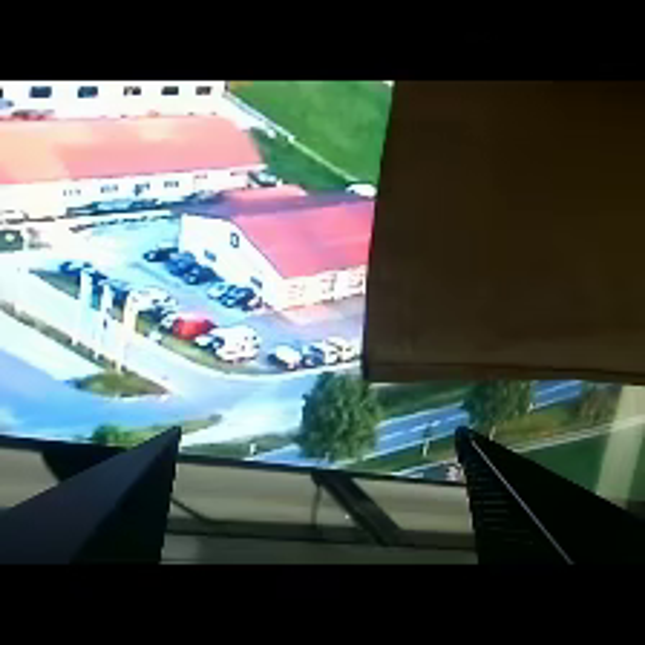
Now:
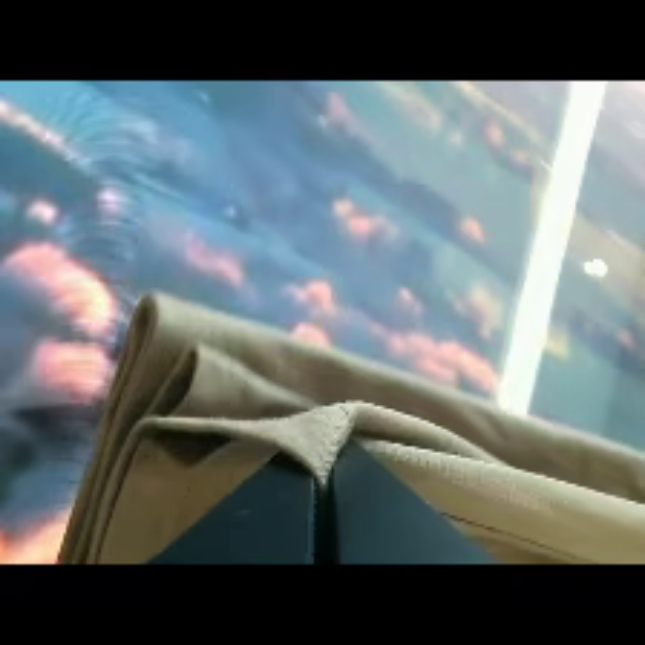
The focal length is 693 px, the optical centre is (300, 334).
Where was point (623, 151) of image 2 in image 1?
out of view
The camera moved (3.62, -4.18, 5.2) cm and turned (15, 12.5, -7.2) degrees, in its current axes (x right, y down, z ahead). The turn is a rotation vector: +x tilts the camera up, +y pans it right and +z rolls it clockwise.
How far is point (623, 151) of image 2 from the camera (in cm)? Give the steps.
Match in image 1: out of view, so can't triangulate
Depth by eye ≈ 39.0 cm
